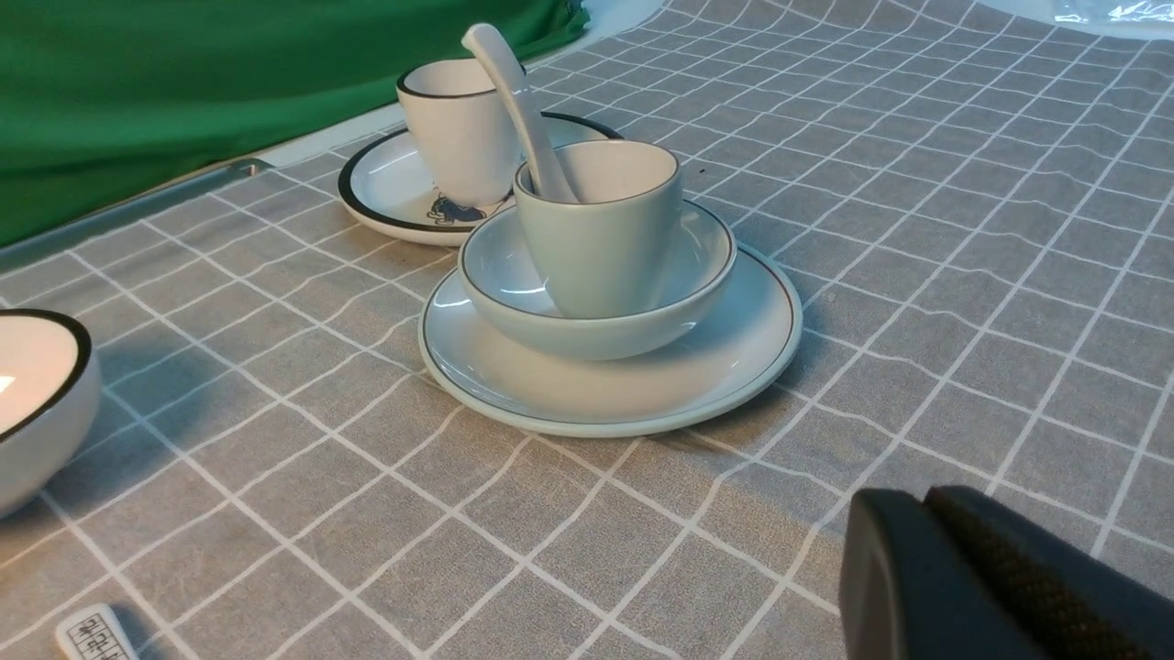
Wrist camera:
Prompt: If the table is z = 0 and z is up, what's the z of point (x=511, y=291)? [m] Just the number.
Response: 0.035

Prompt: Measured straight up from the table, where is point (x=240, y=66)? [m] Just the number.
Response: 0.060

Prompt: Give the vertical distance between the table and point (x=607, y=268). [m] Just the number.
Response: 0.059

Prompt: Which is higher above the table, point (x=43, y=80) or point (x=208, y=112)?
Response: point (x=43, y=80)

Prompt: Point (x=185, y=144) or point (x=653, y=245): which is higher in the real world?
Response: point (x=653, y=245)

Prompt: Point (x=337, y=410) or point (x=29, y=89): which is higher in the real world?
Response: point (x=29, y=89)

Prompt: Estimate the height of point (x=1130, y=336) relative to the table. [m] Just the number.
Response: 0.000

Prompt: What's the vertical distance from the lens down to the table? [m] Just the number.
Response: 0.238

